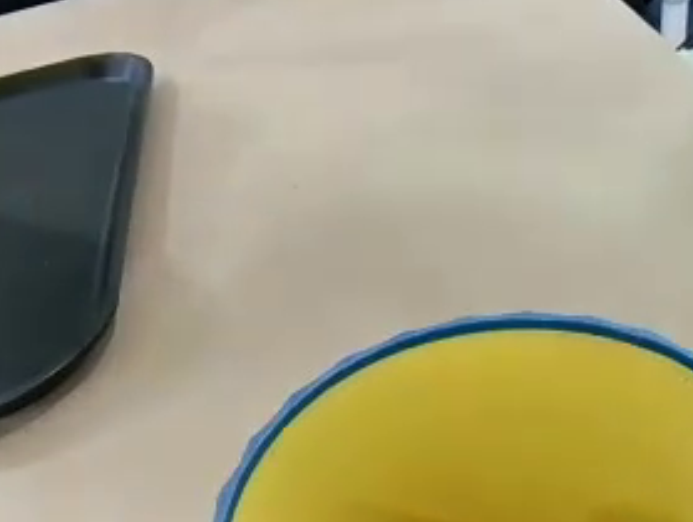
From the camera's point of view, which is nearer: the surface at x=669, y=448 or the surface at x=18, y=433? The surface at x=669, y=448
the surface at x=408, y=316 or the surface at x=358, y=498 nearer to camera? The surface at x=358, y=498
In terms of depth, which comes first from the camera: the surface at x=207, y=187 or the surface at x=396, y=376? The surface at x=396, y=376
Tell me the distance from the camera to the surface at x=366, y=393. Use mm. 134 mm
